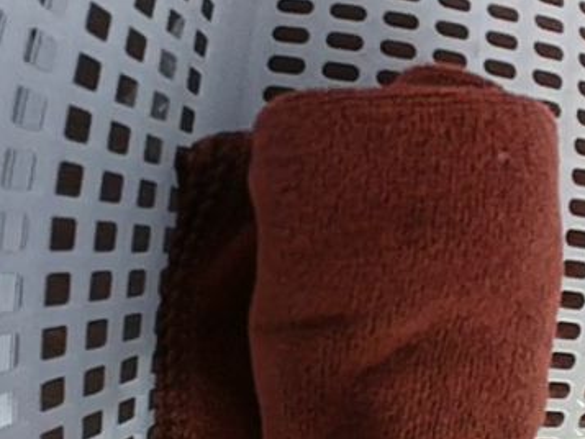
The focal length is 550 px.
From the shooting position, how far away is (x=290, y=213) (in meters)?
0.093

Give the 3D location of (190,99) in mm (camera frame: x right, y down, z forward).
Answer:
(-27, -32, 141)

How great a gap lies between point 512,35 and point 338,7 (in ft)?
0.179

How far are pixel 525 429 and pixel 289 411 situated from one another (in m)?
0.042

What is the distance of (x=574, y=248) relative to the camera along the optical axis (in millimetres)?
154

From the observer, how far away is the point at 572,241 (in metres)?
0.154

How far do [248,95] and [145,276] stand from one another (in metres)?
0.061

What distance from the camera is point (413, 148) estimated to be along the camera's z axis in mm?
88

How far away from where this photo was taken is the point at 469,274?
8.6 cm

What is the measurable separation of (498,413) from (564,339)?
84 millimetres

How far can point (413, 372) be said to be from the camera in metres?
0.086

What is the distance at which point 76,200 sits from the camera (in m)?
0.103

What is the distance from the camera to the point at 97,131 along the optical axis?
10.7 cm

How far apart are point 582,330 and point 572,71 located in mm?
82

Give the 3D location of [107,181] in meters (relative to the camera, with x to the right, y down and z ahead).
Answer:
(-0.039, -0.008, 0.112)

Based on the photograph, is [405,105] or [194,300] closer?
[405,105]

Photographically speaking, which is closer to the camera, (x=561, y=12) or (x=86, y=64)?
(x=86, y=64)

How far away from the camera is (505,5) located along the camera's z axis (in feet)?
0.515

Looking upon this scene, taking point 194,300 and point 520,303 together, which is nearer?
point 520,303

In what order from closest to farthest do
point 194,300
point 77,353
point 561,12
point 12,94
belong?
point 12,94, point 77,353, point 194,300, point 561,12

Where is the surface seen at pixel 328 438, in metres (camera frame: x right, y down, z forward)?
(0.006, 0.038, 0.090)

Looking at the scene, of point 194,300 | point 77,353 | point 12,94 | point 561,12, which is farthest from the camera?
point 561,12
